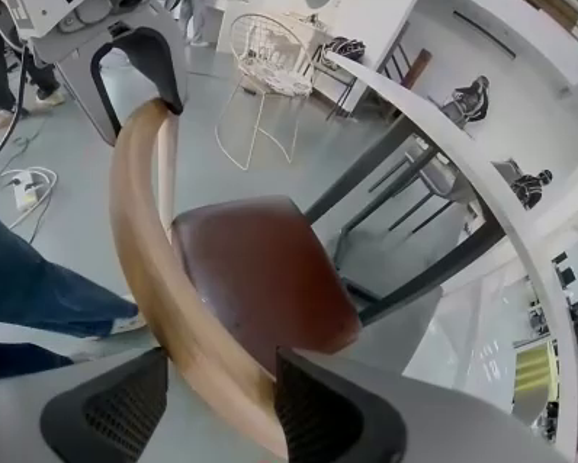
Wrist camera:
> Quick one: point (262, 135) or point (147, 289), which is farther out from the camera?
Point (262, 135)
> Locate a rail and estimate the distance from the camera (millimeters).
(161, 275), 94 mm
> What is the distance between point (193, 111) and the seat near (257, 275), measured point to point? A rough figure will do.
1499 mm
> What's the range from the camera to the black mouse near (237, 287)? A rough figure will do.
I can't tell, because I don't see any black mouse.
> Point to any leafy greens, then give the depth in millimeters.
I don't see any leafy greens in this image.
